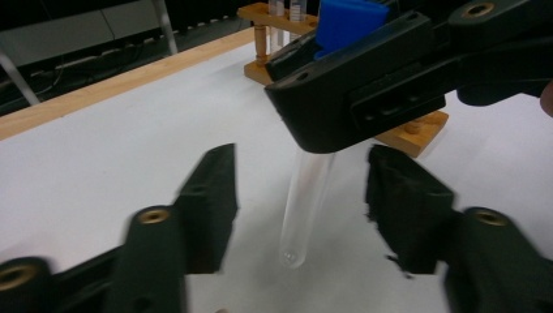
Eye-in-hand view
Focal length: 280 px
distance camera the surface at (210, 34)
(Unit: feet)
Answer:
7.1
Between the surface at (172, 98) and the surface at (210, 34), what's the distance? (Unit: feet)
Answer:
6.7
Need depth of the surface at (157, 48) from the camera. (Unit: feet)
Answer:
6.4
What's the range from the camera to the surface at (172, 98)? (Unit: feet)
Answer:
1.1
camera to the surface at (149, 34) distance pls
(Unit: feet)
Answer:
6.5
does the surface at (98, 80) sit further than 10 feet away from the lens
Return a boolean.
Answer:
false
